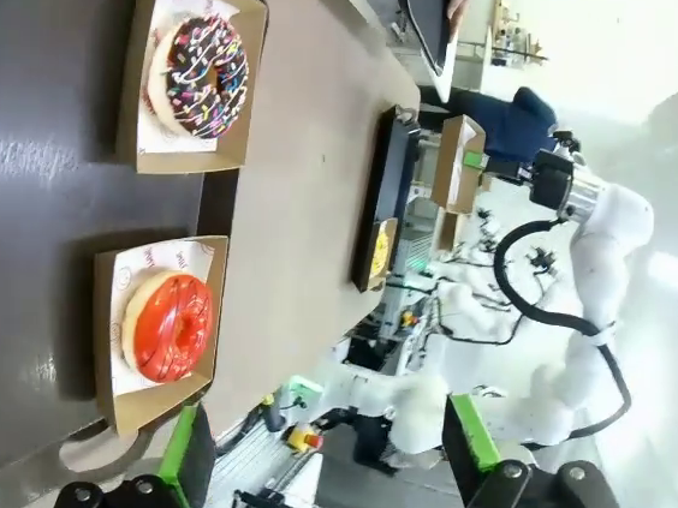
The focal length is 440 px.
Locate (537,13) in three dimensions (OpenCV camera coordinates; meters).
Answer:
(1.931, -2.358, 3.499)

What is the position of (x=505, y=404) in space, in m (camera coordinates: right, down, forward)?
(0.361, 0.324, 0.859)

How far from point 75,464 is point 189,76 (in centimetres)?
29.6

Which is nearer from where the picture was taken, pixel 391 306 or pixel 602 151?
pixel 391 306

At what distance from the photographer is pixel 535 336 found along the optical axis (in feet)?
12.457

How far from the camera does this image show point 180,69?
0.829ft

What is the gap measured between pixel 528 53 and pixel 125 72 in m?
4.314

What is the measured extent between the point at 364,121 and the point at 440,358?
188.4 centimetres

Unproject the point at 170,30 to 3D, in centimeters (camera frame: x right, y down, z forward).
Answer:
(-12.2, -16.3, 27.2)

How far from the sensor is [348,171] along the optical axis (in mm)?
748

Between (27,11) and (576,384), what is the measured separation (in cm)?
93.3

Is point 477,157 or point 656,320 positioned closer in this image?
point 477,157

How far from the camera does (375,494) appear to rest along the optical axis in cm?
338.0

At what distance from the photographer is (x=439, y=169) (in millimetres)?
626

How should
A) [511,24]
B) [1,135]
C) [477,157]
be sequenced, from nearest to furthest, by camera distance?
1. [1,135]
2. [477,157]
3. [511,24]

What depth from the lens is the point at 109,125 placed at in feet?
0.853

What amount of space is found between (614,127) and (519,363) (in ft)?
7.868

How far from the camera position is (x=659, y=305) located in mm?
2380

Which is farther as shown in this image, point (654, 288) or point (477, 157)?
point (654, 288)

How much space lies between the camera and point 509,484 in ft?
0.282

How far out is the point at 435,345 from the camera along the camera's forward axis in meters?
2.427

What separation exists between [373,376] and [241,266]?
70.8cm

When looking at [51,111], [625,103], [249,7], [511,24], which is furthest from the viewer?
[511,24]
